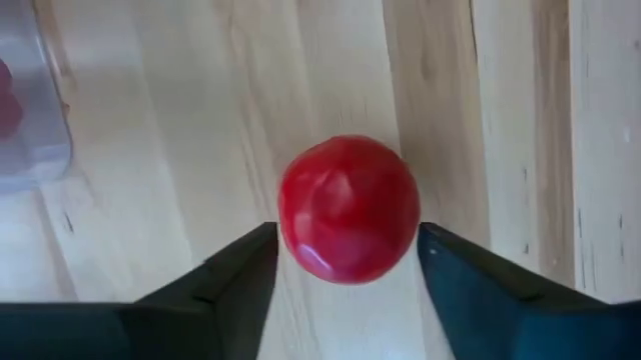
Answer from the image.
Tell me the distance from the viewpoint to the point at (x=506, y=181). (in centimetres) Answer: 17.4 centimetres
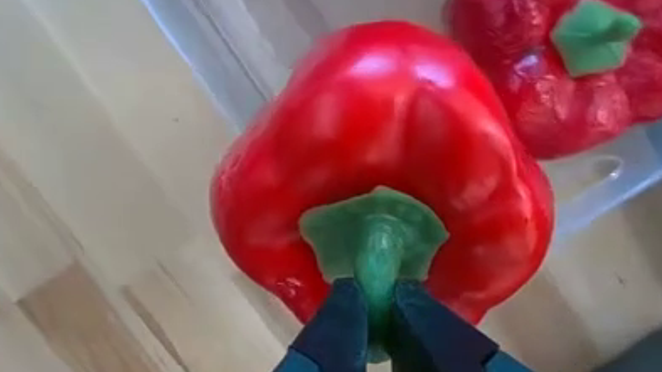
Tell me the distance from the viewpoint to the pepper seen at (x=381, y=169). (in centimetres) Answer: 11.5 centimetres
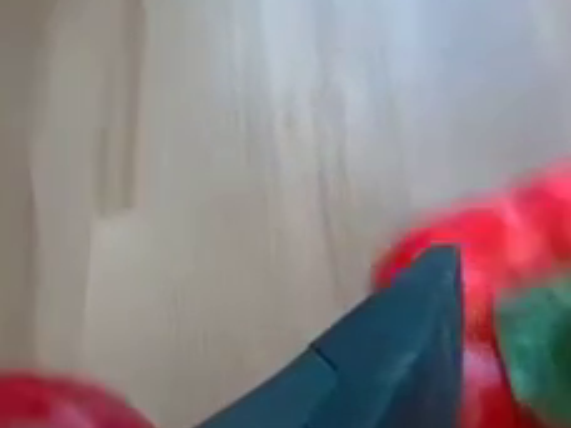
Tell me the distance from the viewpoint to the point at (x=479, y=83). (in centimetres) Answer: 22.8 centimetres
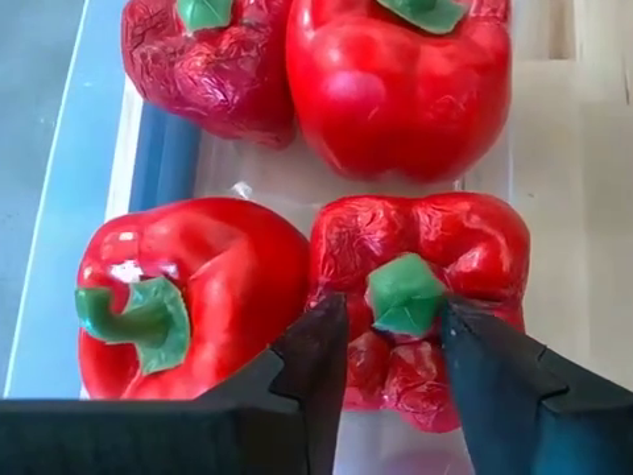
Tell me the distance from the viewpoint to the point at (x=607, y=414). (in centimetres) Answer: 4.3 centimetres
